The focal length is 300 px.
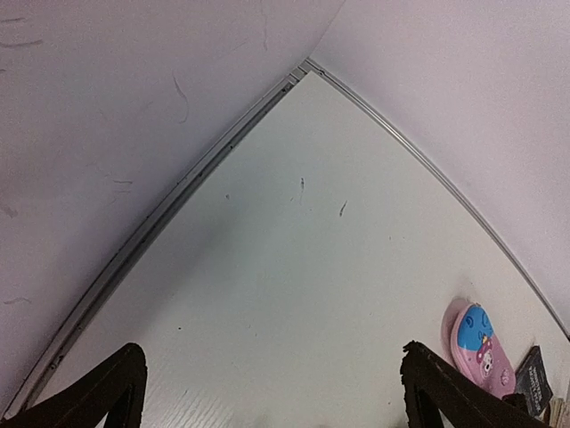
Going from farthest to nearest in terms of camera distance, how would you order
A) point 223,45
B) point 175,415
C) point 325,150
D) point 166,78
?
1. point 325,150
2. point 175,415
3. point 223,45
4. point 166,78

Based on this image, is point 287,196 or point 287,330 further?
point 287,196

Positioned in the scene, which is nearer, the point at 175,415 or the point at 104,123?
the point at 104,123

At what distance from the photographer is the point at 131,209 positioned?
24.0 centimetres

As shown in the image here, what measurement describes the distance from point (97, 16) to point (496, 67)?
481 mm

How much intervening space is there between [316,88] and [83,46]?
1.364ft

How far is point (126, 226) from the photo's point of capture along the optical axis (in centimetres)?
25.1

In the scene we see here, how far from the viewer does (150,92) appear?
15.0 centimetres

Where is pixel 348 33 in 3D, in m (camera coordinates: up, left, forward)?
(0.285, -0.116, 0.430)

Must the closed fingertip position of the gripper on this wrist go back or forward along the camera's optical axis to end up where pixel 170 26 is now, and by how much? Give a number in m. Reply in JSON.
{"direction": "forward", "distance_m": 0.027}

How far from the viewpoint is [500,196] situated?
0.48 meters

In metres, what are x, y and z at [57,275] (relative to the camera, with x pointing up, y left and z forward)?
(-0.046, 0.153, 0.169)

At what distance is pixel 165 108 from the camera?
0.18m

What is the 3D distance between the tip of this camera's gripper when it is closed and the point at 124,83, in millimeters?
135

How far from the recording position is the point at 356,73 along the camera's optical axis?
0.48m

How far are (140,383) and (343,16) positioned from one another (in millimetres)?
513

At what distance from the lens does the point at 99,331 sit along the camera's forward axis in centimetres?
23.7

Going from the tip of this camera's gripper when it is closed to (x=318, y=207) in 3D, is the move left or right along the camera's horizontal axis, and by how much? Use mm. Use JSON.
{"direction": "right", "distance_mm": 50}

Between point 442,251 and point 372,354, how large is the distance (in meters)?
0.21

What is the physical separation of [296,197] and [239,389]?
0.742ft

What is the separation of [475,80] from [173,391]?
0.56 metres

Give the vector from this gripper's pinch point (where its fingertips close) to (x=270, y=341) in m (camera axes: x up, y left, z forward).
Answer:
(-0.086, 0.008, 0.200)

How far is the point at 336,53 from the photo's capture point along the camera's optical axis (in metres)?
0.47

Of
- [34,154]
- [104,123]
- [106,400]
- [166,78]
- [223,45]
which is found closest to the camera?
[106,400]

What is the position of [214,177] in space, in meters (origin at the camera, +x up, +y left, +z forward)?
(0.034, 0.071, 0.337)

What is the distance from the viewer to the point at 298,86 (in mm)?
440

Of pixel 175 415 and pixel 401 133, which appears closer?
pixel 175 415
